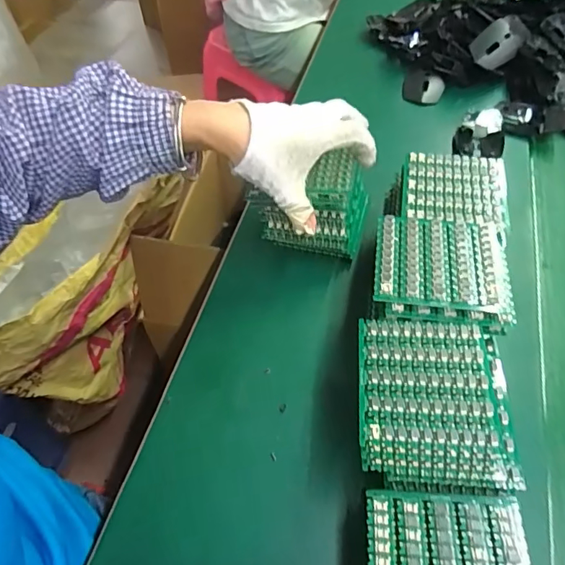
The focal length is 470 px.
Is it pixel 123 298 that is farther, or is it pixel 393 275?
pixel 123 298

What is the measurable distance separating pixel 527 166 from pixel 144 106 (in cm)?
42.5

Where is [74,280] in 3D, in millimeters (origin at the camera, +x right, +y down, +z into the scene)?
(-269, -3, 611)

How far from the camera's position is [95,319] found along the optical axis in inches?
27.75

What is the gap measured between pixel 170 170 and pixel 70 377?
0.53 meters

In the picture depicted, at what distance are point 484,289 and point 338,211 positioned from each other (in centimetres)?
14.3

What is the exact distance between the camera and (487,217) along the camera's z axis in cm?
37.0

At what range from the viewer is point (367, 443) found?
284 mm

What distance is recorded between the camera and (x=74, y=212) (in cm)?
85.2

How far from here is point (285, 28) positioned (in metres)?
1.07

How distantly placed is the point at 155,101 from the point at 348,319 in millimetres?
240

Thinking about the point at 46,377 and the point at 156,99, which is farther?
the point at 46,377

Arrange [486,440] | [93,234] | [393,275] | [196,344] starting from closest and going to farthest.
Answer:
[486,440] < [393,275] < [196,344] < [93,234]

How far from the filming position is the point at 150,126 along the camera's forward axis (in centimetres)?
34.6

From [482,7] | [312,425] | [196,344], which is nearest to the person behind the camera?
[312,425]

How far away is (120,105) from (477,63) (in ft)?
1.63

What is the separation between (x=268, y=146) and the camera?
36.4 centimetres

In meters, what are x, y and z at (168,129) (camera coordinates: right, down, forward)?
(-0.084, -0.113, 0.349)

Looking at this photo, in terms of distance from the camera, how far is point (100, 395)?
83.1cm

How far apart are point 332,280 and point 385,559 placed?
244 mm

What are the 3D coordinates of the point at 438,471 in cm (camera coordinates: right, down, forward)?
(9.6, 11.6, 29.0)

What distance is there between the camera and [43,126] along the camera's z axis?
33.7 centimetres

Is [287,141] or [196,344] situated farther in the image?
[196,344]
